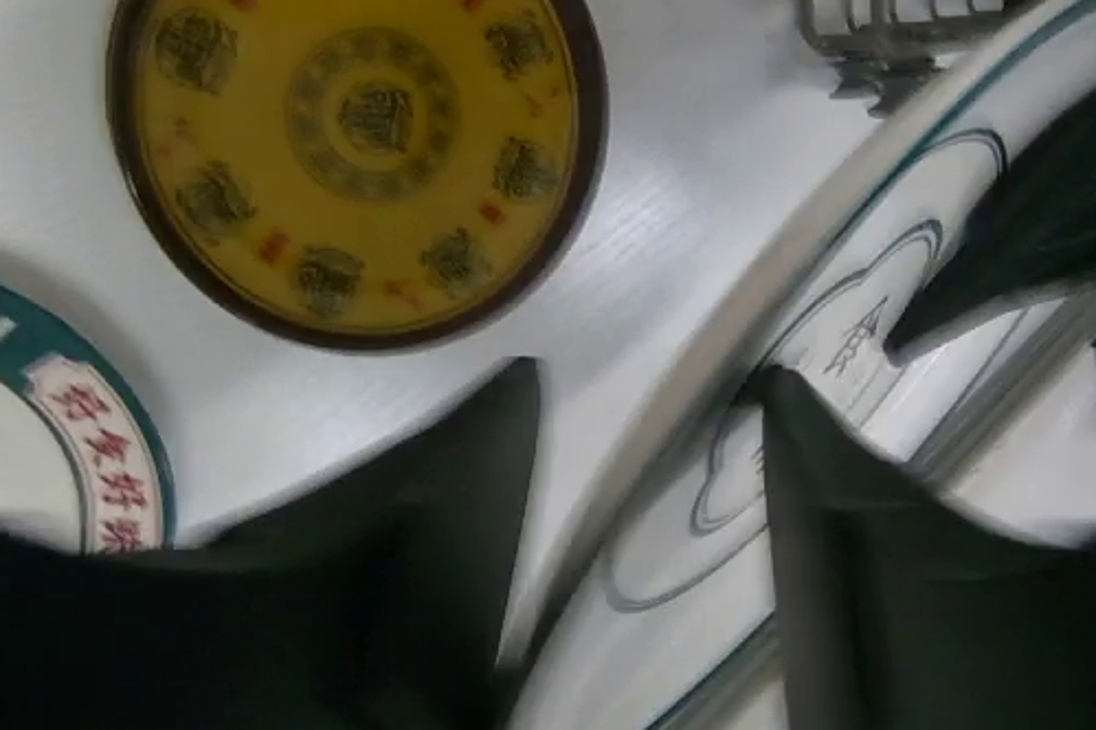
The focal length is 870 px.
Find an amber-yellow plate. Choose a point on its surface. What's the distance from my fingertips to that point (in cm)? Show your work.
Where the fingertips would meet: at (641, 382), depth ≈ 14.9 cm
Amber-yellow plate: at (361, 100), depth ≈ 26.8 cm
Ahead = object depth − fingertip depth = 26.8 − 14.9 = 11.9 cm
Right of the fingertips ≈ -9.2 cm
Down from the fingertips ≈ -7.4 cm
Distance = √(ahead² + right² + down²) = √(11.9² + (-9.2)² + (-7.4)²) = 16.8 cm
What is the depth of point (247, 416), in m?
0.289
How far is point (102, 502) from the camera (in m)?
0.261
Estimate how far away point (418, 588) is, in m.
0.077
